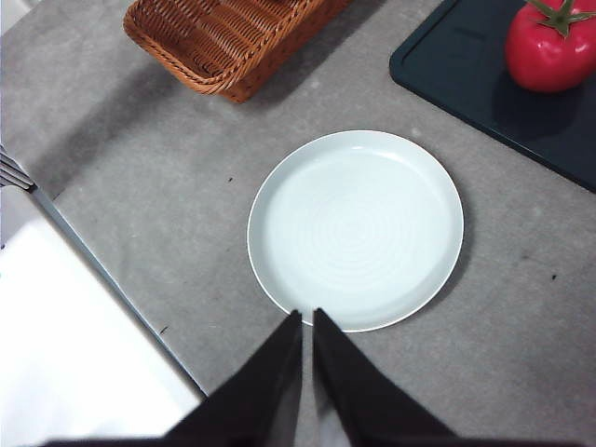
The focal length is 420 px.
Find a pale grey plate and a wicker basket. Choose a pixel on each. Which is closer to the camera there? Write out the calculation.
Pale grey plate: at (354, 228), depth ≈ 37.1 cm
Wicker basket: at (224, 38), depth ≈ 49.4 cm
Comparison: 37.1 < 49.4
Closer to the camera: pale grey plate
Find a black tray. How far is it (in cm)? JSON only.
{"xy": [466, 65], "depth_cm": 40.3}
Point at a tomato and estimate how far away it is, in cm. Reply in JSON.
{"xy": [549, 46], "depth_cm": 32.0}
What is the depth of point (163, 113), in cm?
48.7
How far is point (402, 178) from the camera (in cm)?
37.6
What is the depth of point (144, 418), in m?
0.36
